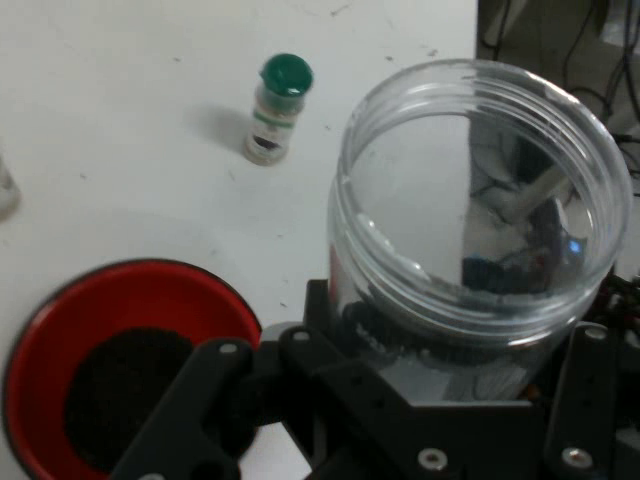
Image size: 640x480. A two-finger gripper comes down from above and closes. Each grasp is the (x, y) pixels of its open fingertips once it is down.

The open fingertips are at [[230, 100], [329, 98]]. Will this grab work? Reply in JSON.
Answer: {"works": true}

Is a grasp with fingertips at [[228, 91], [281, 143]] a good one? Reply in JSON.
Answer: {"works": false, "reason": "slips"}

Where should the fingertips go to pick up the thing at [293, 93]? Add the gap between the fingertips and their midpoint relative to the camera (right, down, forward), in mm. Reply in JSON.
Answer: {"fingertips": [[241, 88], [319, 110]], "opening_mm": 60, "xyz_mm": [-30, -105, 454]}

